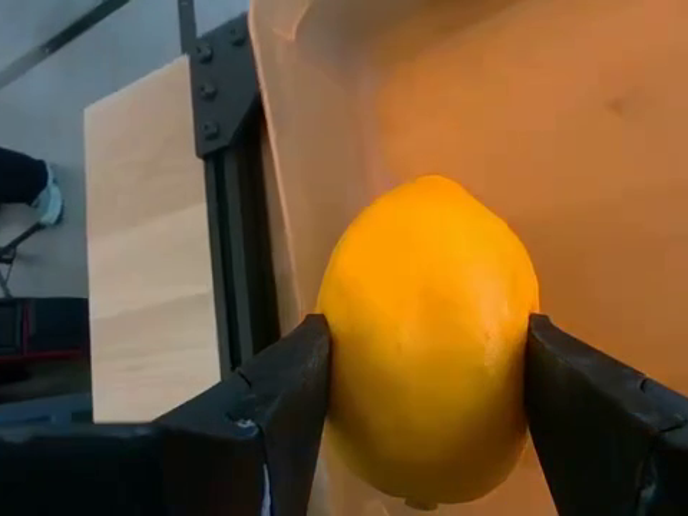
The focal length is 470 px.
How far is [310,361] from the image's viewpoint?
85 mm

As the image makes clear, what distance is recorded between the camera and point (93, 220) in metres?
0.276

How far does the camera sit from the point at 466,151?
18.0cm

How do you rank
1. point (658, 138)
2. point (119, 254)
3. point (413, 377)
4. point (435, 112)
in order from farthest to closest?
point (119, 254)
point (435, 112)
point (658, 138)
point (413, 377)

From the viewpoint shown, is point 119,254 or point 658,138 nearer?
point 658,138

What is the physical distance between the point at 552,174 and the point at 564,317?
51 millimetres

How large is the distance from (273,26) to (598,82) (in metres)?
0.116

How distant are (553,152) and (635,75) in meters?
0.036

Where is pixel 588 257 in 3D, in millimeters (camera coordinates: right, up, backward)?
(84, 0, -155)

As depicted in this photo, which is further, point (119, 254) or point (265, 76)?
point (119, 254)

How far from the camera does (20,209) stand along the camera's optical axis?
1587 millimetres

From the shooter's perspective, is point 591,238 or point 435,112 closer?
point 591,238

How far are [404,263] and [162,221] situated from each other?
0.617 feet

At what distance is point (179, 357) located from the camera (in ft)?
0.758

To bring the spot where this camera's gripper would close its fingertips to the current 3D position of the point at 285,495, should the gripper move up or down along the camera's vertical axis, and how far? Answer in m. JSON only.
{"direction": "down", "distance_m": 0.017}

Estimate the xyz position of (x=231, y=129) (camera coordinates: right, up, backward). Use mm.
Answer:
(-50, 57, -211)

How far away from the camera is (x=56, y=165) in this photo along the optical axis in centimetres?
171.1

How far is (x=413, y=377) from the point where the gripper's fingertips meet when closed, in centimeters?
2.0

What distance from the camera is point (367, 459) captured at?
9.5 cm

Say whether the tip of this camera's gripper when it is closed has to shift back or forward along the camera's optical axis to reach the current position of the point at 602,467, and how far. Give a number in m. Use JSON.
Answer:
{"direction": "back", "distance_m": 0.045}

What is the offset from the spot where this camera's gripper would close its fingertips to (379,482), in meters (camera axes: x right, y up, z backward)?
(-0.010, -0.027, 0.012)

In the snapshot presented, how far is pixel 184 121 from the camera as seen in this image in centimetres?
24.7

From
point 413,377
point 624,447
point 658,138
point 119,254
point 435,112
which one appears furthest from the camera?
point 119,254

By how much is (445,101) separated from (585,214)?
7.1 centimetres

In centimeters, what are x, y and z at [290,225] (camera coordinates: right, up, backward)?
(-1.7, 1.0, -15.0)

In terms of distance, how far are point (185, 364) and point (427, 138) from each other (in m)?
0.155

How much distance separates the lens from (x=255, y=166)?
21.4cm
